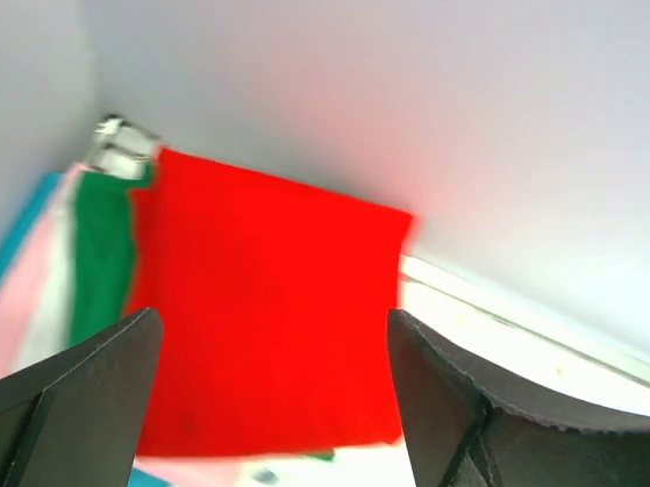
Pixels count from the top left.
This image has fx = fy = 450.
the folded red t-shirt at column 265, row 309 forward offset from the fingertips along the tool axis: 12 centimetres.
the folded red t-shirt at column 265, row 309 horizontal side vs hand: Left.
